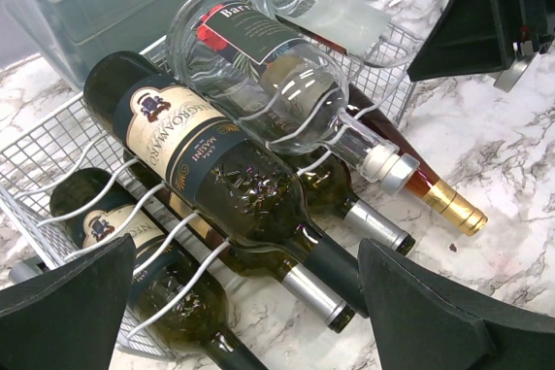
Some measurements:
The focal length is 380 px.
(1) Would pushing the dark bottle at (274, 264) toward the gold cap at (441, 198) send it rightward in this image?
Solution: yes
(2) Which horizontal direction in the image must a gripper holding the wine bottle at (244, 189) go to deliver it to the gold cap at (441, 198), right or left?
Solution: right
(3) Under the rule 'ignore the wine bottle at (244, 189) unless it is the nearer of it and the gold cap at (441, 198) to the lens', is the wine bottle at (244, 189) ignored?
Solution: no
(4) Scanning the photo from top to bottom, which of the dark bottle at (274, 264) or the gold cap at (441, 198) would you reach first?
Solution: the gold cap
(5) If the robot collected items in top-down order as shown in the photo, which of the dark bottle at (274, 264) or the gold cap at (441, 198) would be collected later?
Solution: the dark bottle
